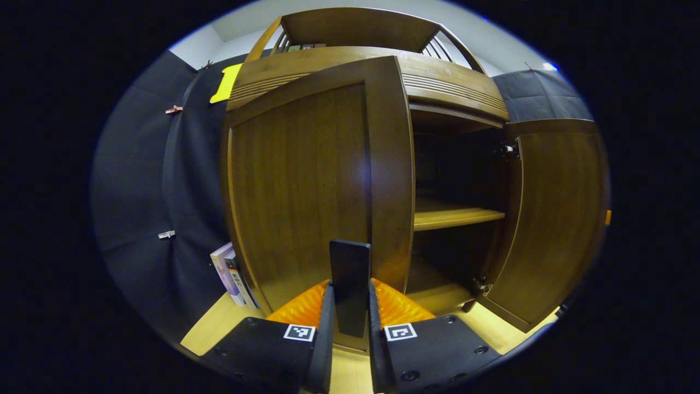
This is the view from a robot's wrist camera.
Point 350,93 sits 4.2 inches from the camera.
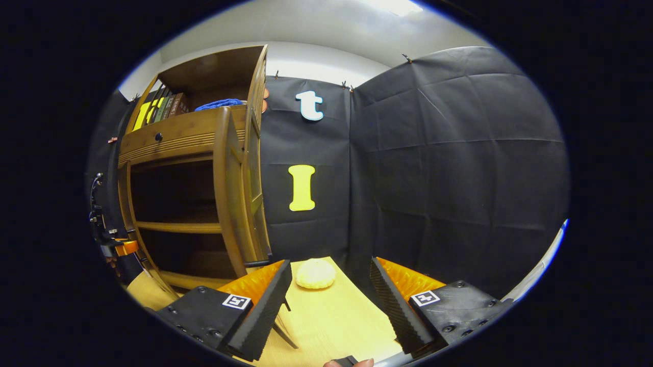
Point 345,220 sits 49.6 inches from the camera.
